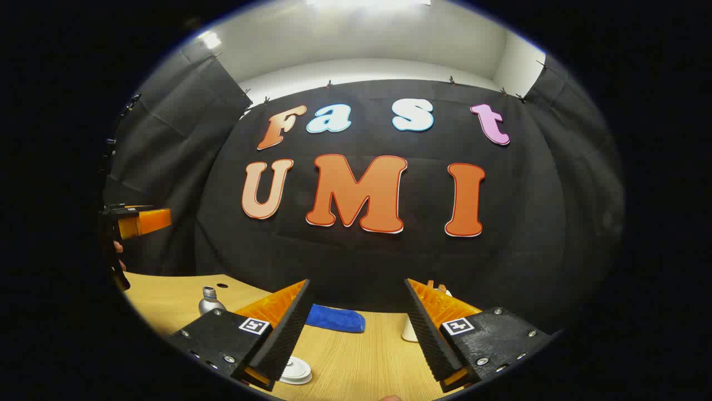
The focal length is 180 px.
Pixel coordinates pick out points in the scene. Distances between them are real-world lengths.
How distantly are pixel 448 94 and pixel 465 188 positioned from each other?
2.270 feet

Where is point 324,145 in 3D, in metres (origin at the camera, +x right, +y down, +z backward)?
(-0.166, -0.337, -0.844)

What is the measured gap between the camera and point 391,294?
647 mm

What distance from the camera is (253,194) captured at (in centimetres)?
86.4

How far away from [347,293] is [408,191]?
0.547 m

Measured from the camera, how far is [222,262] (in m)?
0.814

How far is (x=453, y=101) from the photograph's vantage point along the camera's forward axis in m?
0.758

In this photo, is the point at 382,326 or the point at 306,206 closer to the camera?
the point at 382,326

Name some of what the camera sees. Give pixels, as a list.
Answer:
- white lid (296, 371)

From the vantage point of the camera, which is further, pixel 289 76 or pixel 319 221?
pixel 289 76

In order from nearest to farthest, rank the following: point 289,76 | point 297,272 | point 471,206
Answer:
point 471,206 < point 297,272 < point 289,76

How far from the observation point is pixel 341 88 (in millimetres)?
965

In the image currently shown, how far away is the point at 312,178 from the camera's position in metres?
0.799

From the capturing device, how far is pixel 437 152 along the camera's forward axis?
70.3 cm

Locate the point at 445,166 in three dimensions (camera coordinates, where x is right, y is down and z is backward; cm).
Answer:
(37.6, -18.6, -67.9)

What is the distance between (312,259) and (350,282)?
0.651 ft

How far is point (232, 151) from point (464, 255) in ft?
4.960

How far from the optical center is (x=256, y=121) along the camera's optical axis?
1.060 meters
